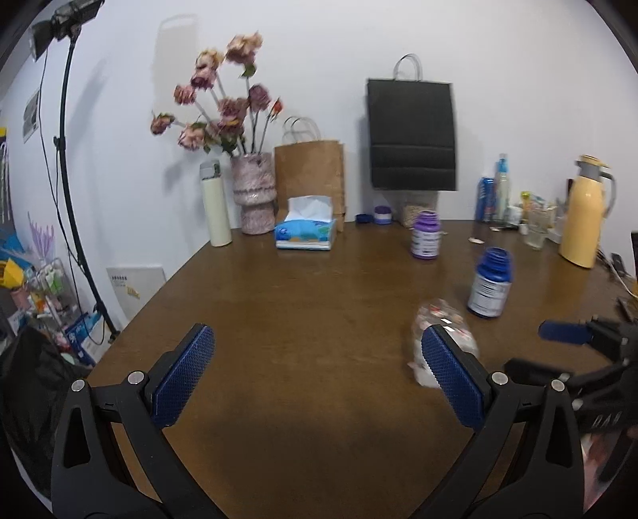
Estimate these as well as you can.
Question: what's the camera-frame offset from the purple jar @ <426, 236> to the tissue box @ <309, 235> (left/right, up/down, forward/back)? I need it in inches. A rough figure will do. Count right and down and forward as positive.
Answer: [-10, 0, 3]

Question: Horizontally, relative to the tissue box @ <309, 235>, is the blue jar @ <493, 282> left or right in the picture?
Answer: right

Question: quick depth q: does the blue jar @ <493, 282> need to go farther from the cam or closer to the cam to get to the tissue box @ <309, 235>?
Answer: farther

